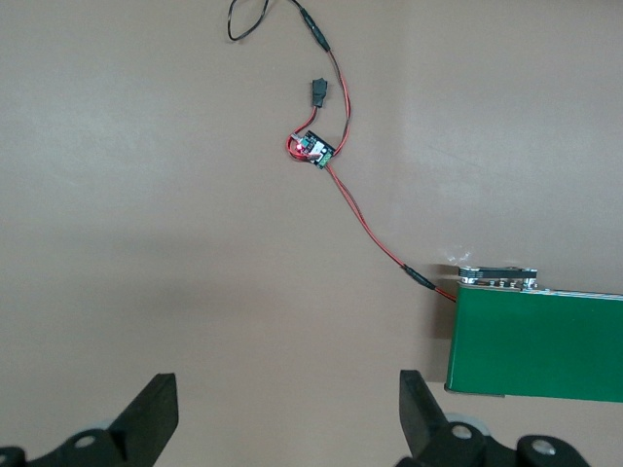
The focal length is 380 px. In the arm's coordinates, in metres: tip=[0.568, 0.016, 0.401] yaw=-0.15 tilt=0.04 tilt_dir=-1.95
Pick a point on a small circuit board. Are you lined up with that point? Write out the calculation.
Small circuit board: pixel (316, 148)
Going straight down, the gripper lands at: (310, 243)
Gap right in the picture: about 0.012 m
Gap up in the picture: about 0.140 m
Picture right, in the arm's axes = (cos(yaw), sin(yaw)) = (cos(-0.15), sin(-0.15)) = (0.989, -0.149)
Picture up, in the arm's axes = (-sin(yaw), cos(yaw)) = (0.149, 0.989)
Move = gap right * picture right + gap up * picture up = 0.012 * (0.989, -0.149) + 0.140 * (0.149, 0.989) = (0.033, 0.137) m
New position = tip + move = (0.568, 0.016) + (0.033, 0.137) = (0.601, 0.153) m
Length of the move = sqrt(0.033^2 + 0.137^2) = 0.141 m
Lined up (within 0.02 m)? 0.141 >= 0.02, so no
